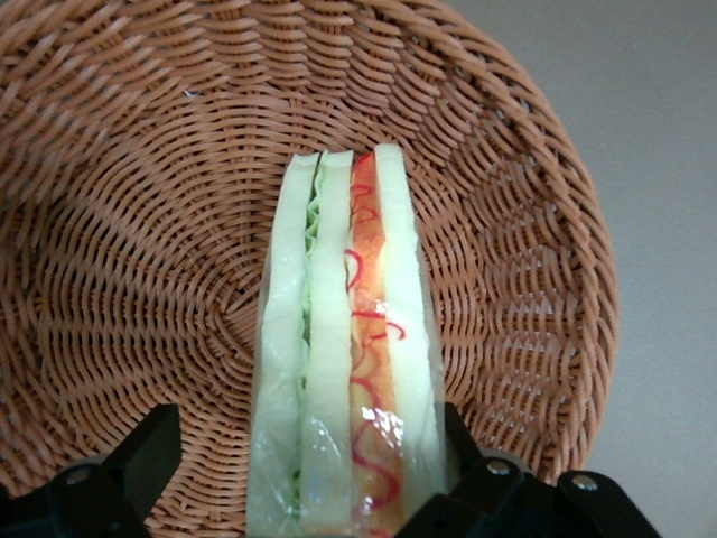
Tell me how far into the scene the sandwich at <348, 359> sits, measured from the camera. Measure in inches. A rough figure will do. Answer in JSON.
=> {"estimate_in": 5}
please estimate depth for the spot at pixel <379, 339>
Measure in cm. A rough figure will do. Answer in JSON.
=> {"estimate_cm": 13}
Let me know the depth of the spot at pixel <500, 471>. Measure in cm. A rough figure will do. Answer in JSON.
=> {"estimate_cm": 10}
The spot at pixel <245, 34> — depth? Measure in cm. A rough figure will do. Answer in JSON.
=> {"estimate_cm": 17}
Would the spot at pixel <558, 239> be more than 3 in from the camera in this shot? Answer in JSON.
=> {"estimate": true}
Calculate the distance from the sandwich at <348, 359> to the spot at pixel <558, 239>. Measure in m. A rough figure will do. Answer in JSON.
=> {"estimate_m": 0.11}
